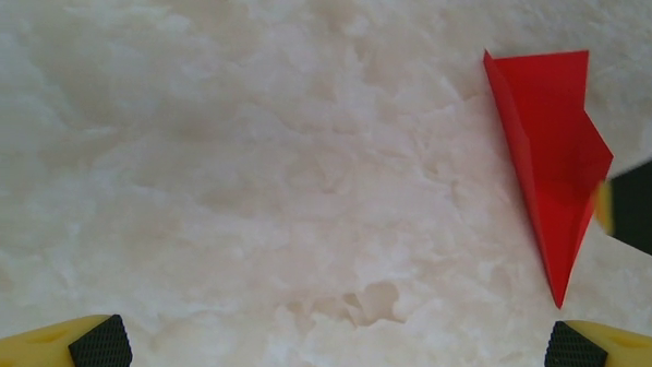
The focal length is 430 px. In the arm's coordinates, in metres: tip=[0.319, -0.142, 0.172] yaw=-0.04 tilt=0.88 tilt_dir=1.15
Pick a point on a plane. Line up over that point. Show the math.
Plane: at (548, 152)
Going straight down, the gripper lands at: (215, 335)
Offset right in the image ≈ 0.259 m
Offset up in the image ≈ 0.148 m
Image right, in the arm's axes = (cos(yaw), sin(yaw)) = (cos(-0.04), sin(-0.04)) = (0.999, -0.040)
Image up, in the arm's axes = (-sin(yaw), cos(yaw)) = (0.040, 0.999)
Move = offset right × image right + offset up × image up = 0.259 × (0.999, -0.040) + 0.148 × (0.040, 0.999) = (0.265, 0.137) m
New position = tip + move = (0.319, -0.142) + (0.265, 0.137) = (0.584, -0.005) m
Distance to move = √(0.265² + 0.137²) = 0.298 m
Lined up before moving (within 0.02 m)? 0.298 ≥ 0.02, so no
